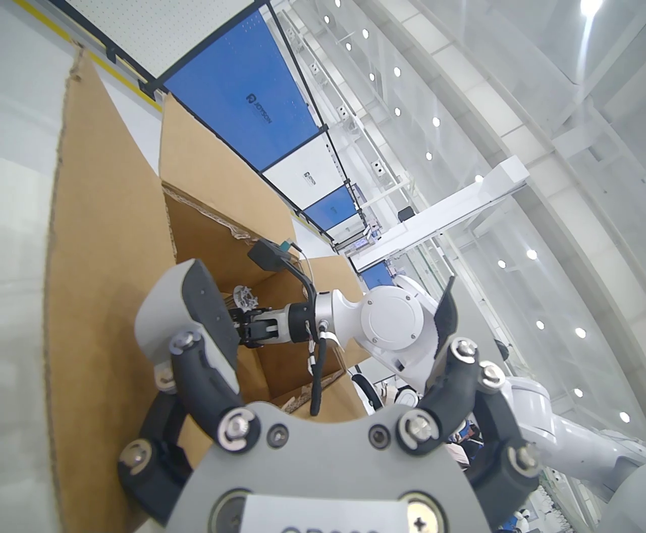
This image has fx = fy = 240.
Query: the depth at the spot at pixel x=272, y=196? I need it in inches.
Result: 17.9 inches
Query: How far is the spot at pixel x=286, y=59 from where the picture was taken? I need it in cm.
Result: 213.4 centimeters
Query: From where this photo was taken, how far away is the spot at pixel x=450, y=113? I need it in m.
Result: 5.177 meters
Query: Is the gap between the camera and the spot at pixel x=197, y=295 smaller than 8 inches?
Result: Yes
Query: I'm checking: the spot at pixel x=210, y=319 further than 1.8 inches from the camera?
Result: Yes
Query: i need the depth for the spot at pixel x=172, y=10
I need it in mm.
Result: 1447 millimeters
